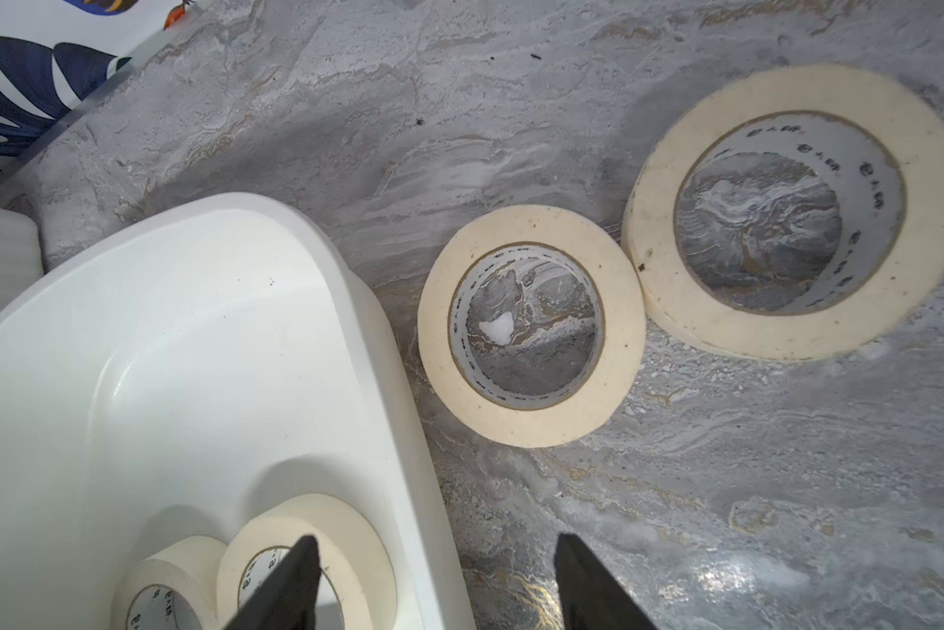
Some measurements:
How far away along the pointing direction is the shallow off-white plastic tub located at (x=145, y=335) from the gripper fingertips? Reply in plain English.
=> Close to 0.230 m.
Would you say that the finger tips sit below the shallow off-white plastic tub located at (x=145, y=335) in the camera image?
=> Yes.
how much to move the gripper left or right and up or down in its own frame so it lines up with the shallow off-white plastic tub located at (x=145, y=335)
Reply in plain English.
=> Aligning the claw with the shallow off-white plastic tub located at (x=145, y=335) in gripper coordinates takes 0.253 m to the left and 0.057 m down.
